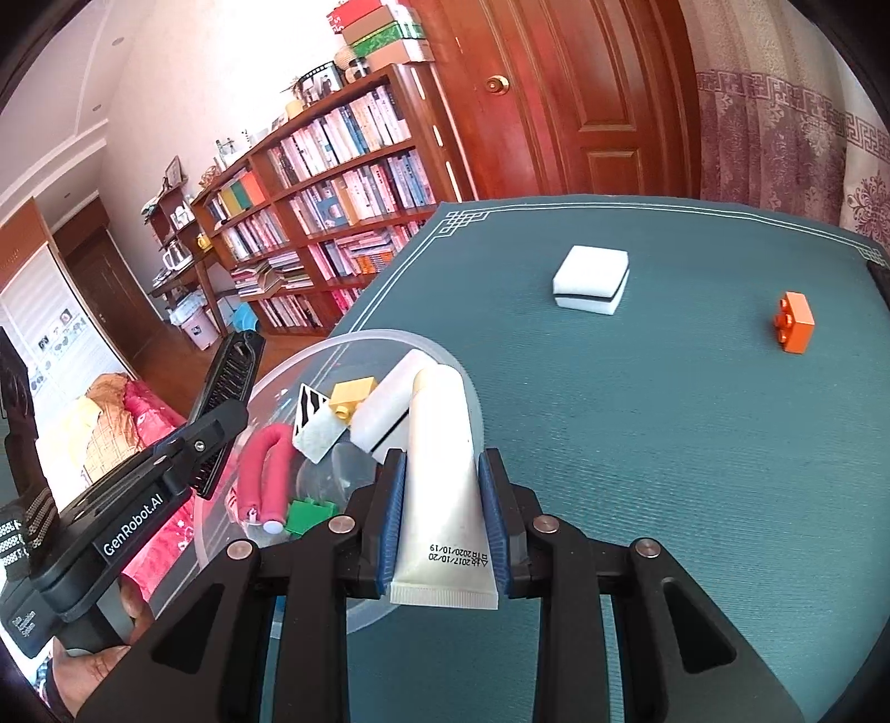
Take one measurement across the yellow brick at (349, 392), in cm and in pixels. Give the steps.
Actual size ≈ 2.9 cm
Endpoints: (334, 413), (360, 378)
Size in pixels = sqrt((360 - 334)^2 + (413 - 378)^2) = 44 px
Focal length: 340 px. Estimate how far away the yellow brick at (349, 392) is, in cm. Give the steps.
Depth = focal length * actual size / size in pixels = 340 * 2.9 / 44 = 22.4 cm
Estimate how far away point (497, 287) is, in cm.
30.8
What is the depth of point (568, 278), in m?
0.235
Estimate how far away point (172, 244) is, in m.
1.679
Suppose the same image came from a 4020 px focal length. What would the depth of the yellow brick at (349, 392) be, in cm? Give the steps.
Depth = focal length * actual size / size in pixels = 4020 * 2.9 / 44 = 265.0 cm
